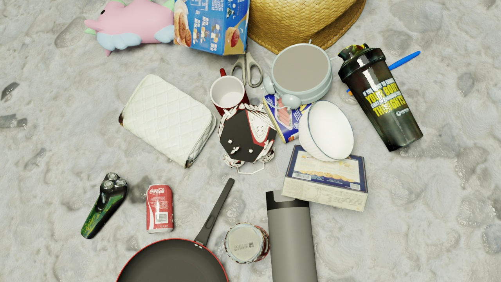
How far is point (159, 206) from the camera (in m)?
0.715
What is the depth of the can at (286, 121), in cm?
76.0
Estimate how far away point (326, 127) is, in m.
0.654
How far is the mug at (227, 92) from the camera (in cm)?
77.6
